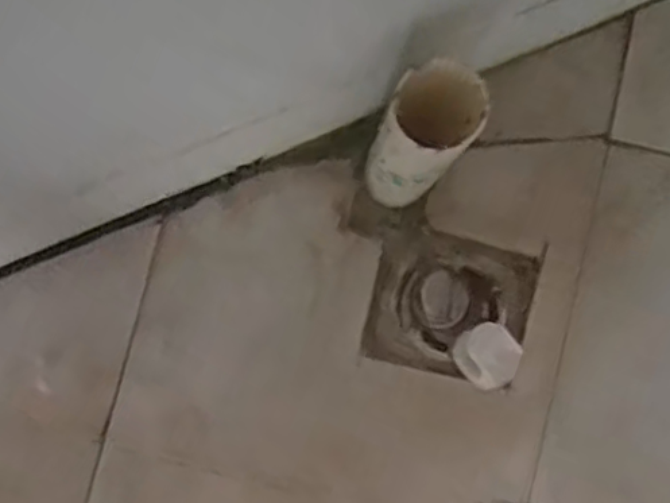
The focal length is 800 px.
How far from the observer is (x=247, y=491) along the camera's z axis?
0.57 meters

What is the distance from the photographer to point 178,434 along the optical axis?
1.889 ft

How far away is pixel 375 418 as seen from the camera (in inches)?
22.74

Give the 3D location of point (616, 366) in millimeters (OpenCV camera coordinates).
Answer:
(206, 84, 586)

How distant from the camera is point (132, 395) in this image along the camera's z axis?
577 mm

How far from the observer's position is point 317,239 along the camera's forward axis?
23.19 inches

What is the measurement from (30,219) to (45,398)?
5.83 inches

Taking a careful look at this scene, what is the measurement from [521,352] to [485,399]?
0.141 feet

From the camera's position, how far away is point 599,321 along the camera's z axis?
0.59 meters

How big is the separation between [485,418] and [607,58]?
282 mm

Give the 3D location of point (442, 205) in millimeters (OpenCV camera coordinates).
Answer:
(81, -34, 601)

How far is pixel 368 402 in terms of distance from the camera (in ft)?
1.90

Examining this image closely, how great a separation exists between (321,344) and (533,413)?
0.16m

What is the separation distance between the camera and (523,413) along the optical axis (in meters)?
0.58

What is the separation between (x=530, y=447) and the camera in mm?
572

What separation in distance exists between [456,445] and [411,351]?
0.244ft

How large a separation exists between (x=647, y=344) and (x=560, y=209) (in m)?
0.12

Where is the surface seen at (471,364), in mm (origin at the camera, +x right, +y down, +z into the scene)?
(96, 80, 563)
